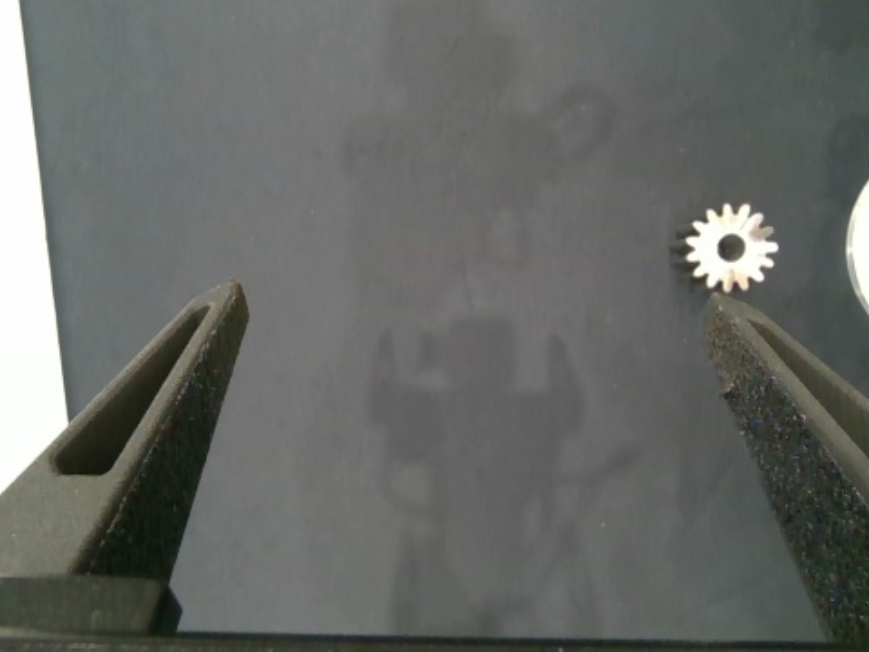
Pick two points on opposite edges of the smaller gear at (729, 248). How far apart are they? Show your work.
Actual span ≈ 4.6 cm
Edges: (689, 262), (768, 236)
Span in the image = √((768 − 689)² + (262 − 236)²) = 83 px
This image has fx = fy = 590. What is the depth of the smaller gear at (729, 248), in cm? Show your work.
Depth = focal length × actual span / span in the image = 590 × 4.6 / 83 = 32.7 cm
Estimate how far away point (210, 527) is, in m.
0.402
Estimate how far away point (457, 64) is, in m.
0.373
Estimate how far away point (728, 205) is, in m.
0.343
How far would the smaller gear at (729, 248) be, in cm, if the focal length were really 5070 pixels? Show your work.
Depth = focal length × actual span / span in the image = 5070 × 4.6 / 83 = 281.0 cm
